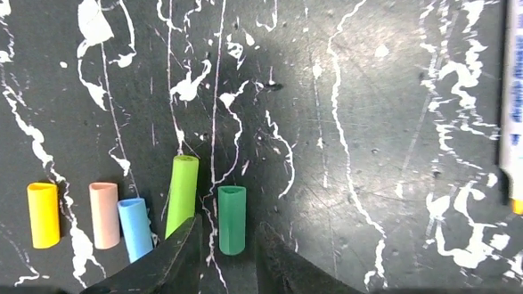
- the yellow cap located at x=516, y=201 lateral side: Right
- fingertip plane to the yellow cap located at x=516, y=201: 8 mm
